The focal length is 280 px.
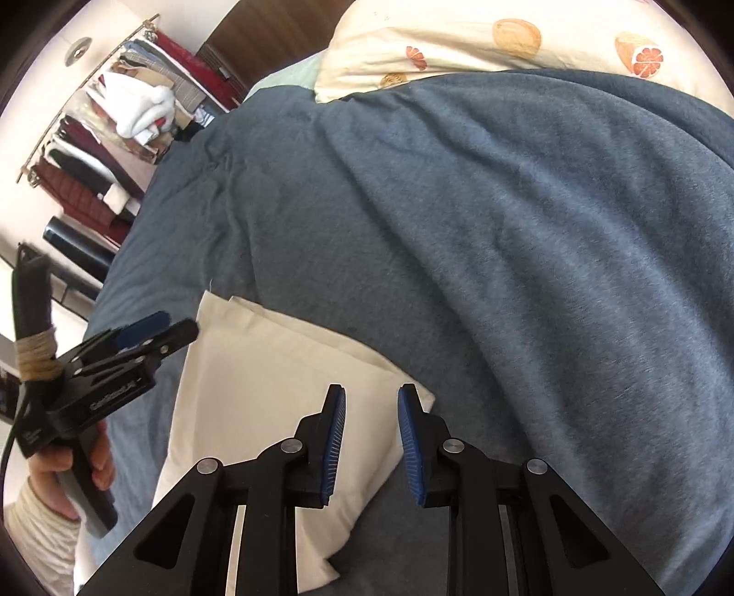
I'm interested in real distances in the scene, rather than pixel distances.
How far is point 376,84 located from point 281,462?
405 mm

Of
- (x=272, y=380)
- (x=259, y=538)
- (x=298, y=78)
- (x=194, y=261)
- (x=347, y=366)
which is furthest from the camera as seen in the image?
(x=298, y=78)

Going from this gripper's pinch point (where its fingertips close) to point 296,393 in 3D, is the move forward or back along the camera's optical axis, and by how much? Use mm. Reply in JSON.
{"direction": "forward", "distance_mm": 34}

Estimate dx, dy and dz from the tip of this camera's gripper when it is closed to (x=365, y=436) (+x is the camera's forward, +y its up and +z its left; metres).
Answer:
(0.004, -0.025, 0.003)

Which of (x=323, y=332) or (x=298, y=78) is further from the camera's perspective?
(x=298, y=78)

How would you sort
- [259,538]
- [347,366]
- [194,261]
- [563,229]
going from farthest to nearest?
1. [194,261]
2. [347,366]
3. [563,229]
4. [259,538]

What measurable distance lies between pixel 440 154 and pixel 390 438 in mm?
188

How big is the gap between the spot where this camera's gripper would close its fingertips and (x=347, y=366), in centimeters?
2.8

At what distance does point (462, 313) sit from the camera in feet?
0.41

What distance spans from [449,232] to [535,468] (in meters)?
0.12

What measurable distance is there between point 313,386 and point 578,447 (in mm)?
140

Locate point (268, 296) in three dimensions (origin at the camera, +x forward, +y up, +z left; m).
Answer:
(0.208, 0.014, 0.078)

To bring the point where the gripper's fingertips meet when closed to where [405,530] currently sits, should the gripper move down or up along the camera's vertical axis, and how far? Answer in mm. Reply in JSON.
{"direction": "down", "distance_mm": 71}

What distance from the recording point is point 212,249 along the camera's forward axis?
0.987 ft

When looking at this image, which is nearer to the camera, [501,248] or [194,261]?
[501,248]

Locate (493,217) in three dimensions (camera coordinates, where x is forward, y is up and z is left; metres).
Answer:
(0.137, 0.053, -0.067)

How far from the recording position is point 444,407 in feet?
0.40

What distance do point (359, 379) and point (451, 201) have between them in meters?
0.12

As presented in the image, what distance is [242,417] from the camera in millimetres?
176

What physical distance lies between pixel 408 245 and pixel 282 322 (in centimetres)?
9.9

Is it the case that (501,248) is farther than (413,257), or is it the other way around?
(413,257)

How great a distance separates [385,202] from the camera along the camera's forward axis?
17.8 centimetres

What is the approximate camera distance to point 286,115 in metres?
0.34

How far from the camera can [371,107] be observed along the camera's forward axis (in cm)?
23.9

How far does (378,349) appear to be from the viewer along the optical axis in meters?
0.15

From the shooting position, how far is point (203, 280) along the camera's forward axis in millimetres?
284

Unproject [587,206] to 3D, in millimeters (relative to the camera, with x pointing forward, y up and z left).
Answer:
(109, 58, -116)
